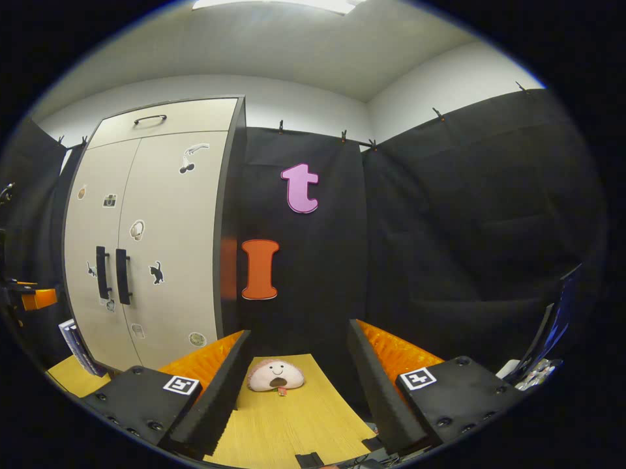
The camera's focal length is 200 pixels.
Q1. From this vantage point, how far off is the small smiling toy at (x=276, y=376)? Answer in cm. Roughly is fine. Spell it out.
A1. fifty-one centimetres

Q2. What's the depth of the spot at (x=138, y=197) in this frame? Answer in cm. Roughly is fine. Spell it out.
A2. thirty-three centimetres

Q3. Looking at this photo, what's the depth of the spot at (x=317, y=305)? Answer in cm. Roughly is fine. Spell it out.
A3. ninety centimetres

Q4. Estimate the camera's range to the spot at (x=279, y=240). Answer in cm. Roughly is fine. Spell it out.
A4. ninety centimetres

